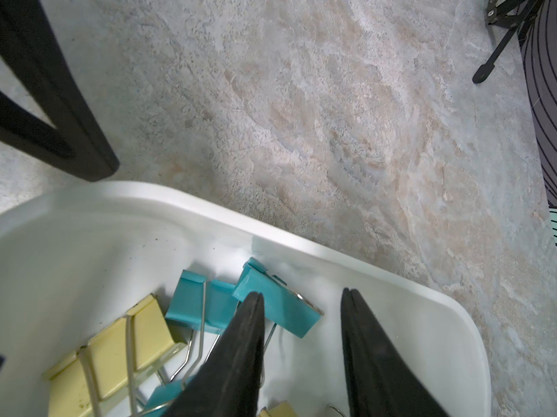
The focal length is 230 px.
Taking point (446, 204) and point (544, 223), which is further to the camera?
point (544, 223)

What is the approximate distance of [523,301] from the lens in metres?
0.227

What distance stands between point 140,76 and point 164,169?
0.061 m

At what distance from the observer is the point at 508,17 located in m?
0.284

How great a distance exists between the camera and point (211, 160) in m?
0.164

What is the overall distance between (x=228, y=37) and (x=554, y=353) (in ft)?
1.420

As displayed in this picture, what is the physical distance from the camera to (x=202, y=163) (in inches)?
6.38

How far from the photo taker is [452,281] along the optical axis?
0.669ft

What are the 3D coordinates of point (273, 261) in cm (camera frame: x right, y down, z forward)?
(-0.2, 3.3, 15.8)

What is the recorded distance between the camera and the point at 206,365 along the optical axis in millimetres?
62

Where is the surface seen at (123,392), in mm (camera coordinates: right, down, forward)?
(-70, 78, 115)

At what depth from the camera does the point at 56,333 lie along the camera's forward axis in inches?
4.67

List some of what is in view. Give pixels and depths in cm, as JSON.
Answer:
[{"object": "teal clip", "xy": [285, 307], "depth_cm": 13.8}]

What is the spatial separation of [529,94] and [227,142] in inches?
18.02

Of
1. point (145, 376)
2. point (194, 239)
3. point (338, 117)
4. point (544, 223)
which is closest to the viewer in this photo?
point (145, 376)

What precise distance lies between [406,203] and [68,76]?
0.225 m

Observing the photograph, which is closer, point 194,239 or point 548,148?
point 194,239

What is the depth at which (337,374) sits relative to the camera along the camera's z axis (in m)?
0.161
